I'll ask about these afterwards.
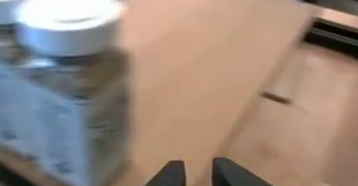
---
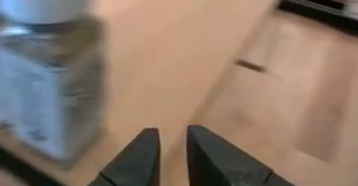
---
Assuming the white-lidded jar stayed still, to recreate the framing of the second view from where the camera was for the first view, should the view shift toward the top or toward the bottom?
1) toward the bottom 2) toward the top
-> 1
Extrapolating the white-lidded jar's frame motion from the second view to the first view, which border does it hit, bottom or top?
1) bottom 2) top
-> 1
